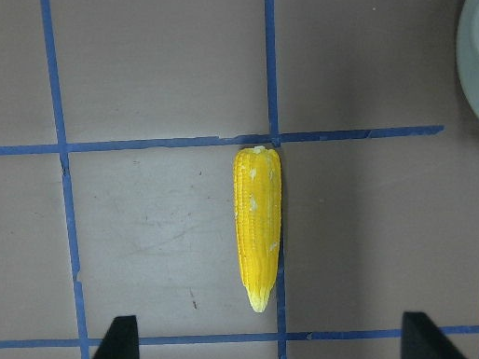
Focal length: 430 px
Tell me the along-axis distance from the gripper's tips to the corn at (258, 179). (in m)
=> 0.274
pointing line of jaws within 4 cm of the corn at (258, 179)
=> Yes
